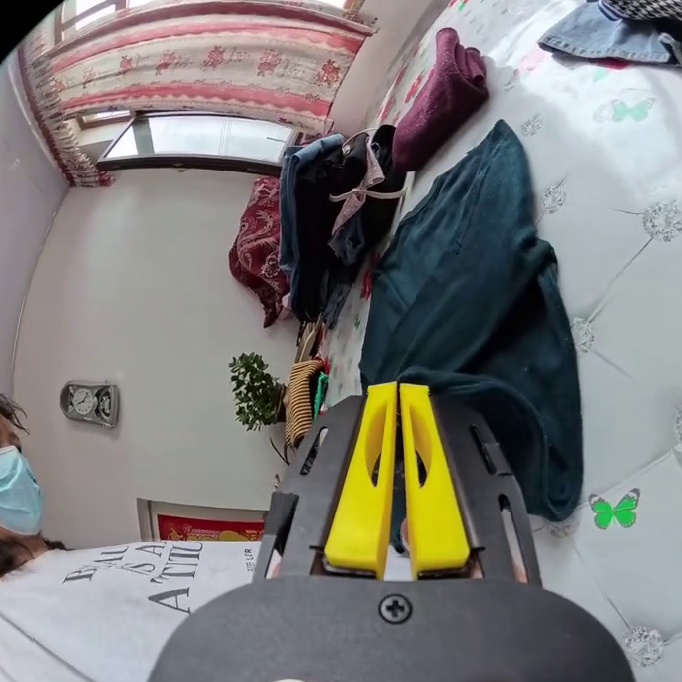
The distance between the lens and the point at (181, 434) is 1.81 m.
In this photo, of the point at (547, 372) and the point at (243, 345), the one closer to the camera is the point at (547, 372).
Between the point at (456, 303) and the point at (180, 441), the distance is 2.10 m.
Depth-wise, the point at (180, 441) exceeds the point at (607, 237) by 1.65 m.
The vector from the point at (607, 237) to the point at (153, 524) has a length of 2.77 m.
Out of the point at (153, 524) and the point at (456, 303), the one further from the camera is the point at (153, 524).
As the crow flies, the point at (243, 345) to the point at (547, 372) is 2.01 m.
